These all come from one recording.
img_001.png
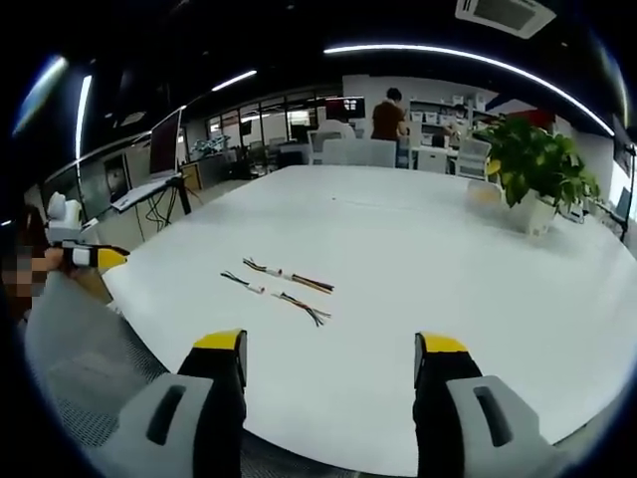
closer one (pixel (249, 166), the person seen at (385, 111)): The person seen at (385, 111)
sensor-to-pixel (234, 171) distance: 5.0 m
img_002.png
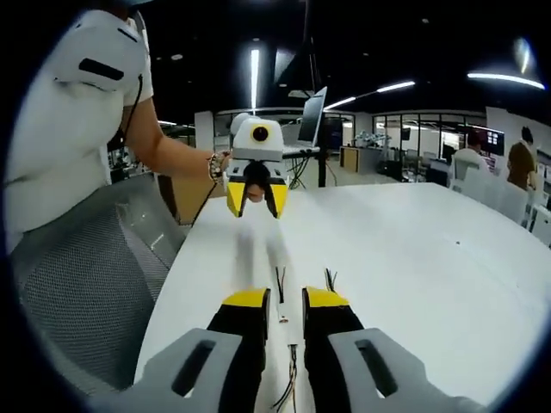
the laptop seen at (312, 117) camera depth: 0.7 m
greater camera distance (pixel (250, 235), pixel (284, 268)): Pixel (250, 235)
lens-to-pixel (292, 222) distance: 0.4 m
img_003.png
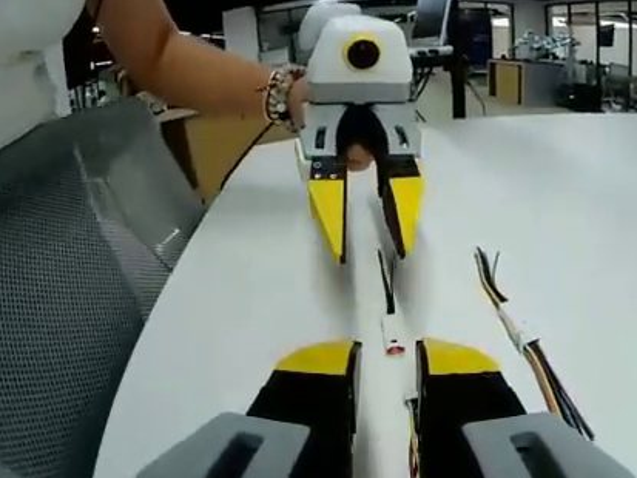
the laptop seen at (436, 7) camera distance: 0.5 m
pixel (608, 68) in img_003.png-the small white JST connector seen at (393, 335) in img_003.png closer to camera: The small white JST connector seen at (393, 335) in img_003.png
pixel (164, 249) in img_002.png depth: 0.3 m
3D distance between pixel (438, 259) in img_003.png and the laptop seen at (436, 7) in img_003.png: 0.6 m
